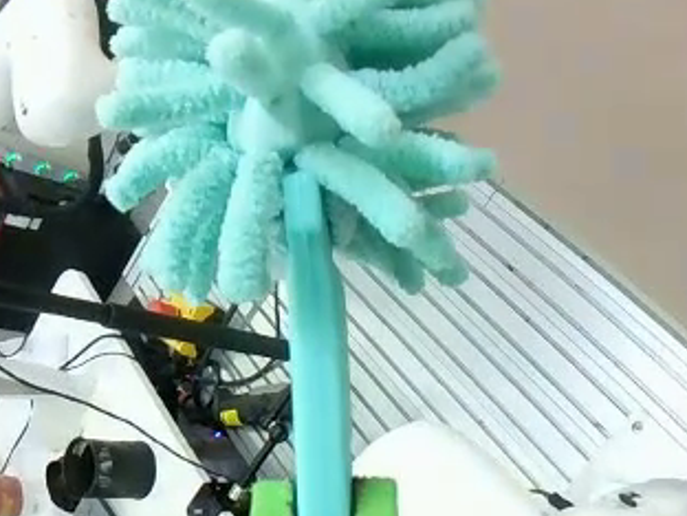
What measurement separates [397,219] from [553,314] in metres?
0.737

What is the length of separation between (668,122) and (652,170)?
0.045 m

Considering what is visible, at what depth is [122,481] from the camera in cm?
100.3

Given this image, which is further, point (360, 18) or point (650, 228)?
point (650, 228)

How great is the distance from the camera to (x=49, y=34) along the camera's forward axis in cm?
88.5

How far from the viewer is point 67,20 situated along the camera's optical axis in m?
0.896

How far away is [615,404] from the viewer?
75.7 centimetres

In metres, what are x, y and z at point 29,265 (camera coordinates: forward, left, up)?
(2.337, 0.967, -0.011)

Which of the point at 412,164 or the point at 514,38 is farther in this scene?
the point at 514,38

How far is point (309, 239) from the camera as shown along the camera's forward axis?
13.1cm

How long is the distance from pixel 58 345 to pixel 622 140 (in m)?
0.915

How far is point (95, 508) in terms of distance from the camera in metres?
1.059

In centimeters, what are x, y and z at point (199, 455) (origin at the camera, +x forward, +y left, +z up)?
(102.9, 19.2, -26.2)

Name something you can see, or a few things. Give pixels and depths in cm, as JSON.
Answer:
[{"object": "fluffy duster", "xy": [298, 18], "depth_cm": 12.4}]

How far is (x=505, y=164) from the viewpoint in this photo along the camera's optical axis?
0.734 metres

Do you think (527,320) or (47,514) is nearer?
(527,320)

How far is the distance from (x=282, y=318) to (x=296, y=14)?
948mm

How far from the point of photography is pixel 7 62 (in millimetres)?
895
